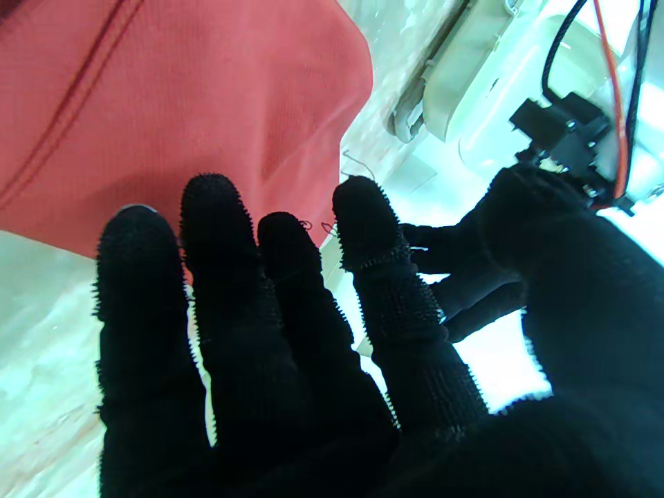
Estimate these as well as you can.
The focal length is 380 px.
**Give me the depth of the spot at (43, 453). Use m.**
~0.281 meters

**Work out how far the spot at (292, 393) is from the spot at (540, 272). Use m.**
~0.057 meters

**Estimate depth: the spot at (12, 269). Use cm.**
~16.8 centimeters

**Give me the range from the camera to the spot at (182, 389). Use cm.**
~8.5 centimeters

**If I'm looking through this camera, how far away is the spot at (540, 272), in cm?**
~6.3 centimeters

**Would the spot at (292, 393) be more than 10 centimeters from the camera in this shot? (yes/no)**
no

